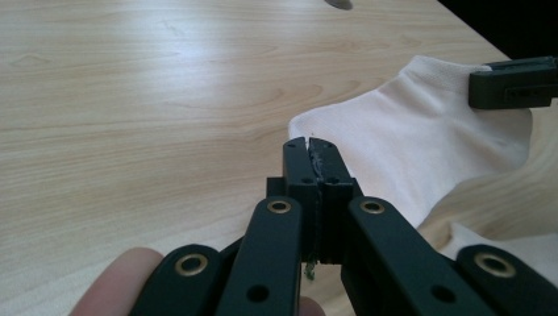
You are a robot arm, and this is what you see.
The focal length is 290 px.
Relative to the camera, is the sock located at 408,132 farther off than pixel 523,215? Yes or no?
=> no
Which one's nearer, pixel 534,92 or pixel 119,37?
=> pixel 534,92
whats closer to the camera pixel 29,158 or pixel 121,13
=> pixel 29,158
does pixel 34,91 sit further than 44 cm away from the lens
Yes or no?
=> no
